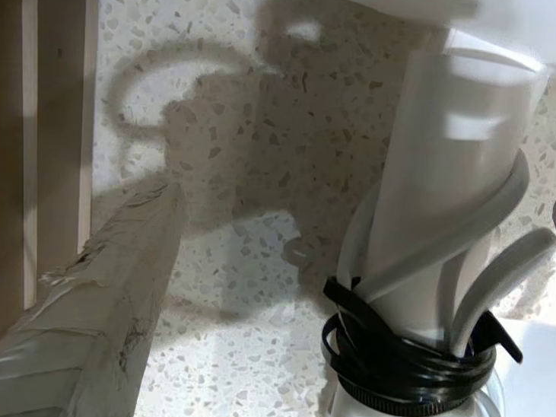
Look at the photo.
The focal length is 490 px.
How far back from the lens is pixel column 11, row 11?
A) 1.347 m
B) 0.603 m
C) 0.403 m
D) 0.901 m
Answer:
B
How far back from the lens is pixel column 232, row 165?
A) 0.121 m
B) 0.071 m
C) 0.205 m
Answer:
C
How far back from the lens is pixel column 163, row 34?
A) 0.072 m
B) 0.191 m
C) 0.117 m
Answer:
B
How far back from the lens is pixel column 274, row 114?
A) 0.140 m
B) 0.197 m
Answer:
B
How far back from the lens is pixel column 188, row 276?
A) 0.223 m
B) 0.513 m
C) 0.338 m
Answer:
A
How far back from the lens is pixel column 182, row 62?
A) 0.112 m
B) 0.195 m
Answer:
B
